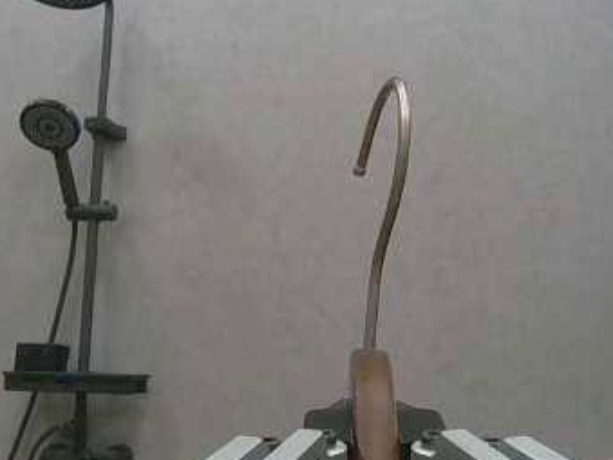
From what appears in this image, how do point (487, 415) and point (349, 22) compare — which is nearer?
point (487, 415)

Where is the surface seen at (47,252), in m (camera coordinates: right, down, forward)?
(-0.532, 0.047, 1.316)

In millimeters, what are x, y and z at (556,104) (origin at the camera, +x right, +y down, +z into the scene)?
(498, -250, 1222)

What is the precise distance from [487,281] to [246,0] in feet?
2.542

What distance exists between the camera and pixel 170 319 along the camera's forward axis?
49.15 inches

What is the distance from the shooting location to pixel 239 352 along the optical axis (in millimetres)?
1214

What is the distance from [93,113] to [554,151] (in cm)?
96.0

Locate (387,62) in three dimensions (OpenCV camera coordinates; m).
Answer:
(0.170, -0.343, 1.287)

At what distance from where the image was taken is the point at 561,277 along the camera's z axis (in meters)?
1.152

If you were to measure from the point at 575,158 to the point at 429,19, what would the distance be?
1.355 feet

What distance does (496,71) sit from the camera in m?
1.252

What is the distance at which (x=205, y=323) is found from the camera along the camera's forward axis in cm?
123.6

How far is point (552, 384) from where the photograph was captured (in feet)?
3.657

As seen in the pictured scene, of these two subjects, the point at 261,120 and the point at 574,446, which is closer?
the point at 574,446

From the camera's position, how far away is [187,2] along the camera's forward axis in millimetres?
1378

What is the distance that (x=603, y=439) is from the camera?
3.550 feet

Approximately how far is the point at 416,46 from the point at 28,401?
41.91 inches

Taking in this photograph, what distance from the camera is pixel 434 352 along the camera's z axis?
115.8 cm

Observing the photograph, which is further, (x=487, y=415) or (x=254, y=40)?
(x=254, y=40)

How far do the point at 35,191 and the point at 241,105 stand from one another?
47.3 centimetres

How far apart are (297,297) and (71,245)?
1.560 feet
